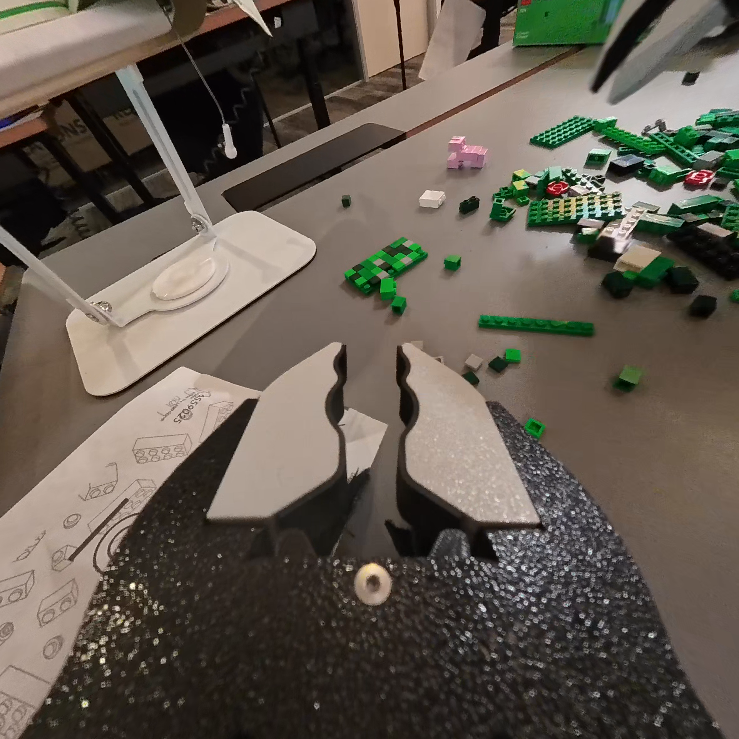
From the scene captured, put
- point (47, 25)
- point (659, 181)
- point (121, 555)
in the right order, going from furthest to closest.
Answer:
point (659, 181)
point (47, 25)
point (121, 555)

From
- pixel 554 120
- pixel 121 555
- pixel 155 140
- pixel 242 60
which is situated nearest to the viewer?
pixel 121 555

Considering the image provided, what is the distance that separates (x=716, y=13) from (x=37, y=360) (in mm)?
539

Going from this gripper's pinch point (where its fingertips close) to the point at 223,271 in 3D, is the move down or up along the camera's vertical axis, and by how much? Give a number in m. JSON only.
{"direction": "up", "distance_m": 0.084}

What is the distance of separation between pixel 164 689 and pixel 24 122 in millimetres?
1674

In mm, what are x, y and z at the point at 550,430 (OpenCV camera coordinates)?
(92, 31, 157)

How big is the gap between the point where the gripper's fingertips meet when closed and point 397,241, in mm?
164

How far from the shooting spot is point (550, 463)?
0.07m

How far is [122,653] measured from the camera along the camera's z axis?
0.148 ft

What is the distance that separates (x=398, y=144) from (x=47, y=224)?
6.298 ft

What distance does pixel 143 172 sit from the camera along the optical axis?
2.94m

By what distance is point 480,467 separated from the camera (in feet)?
0.24

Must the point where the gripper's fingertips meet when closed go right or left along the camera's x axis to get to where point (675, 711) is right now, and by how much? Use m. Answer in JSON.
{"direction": "right", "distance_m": 0.040}

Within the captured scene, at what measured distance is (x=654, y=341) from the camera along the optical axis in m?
0.17

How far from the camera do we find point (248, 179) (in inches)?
17.39

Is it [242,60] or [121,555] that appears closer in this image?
[121,555]

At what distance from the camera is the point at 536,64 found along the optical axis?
484 millimetres

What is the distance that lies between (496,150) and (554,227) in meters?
0.16

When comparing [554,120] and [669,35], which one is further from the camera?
[554,120]

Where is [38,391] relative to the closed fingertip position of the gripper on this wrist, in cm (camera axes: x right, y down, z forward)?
(-27.5, 2.8, 11.3)

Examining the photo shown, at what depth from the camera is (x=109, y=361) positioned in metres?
0.26

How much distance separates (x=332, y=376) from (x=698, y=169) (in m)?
0.36

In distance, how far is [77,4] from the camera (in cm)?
17.8

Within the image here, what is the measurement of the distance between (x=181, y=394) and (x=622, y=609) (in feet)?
0.76

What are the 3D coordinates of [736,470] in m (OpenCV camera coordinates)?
(0.156, 0.043, 0.132)

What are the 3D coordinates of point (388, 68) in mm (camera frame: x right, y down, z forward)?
(214, -3380, 3480)

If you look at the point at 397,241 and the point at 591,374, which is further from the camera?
the point at 397,241
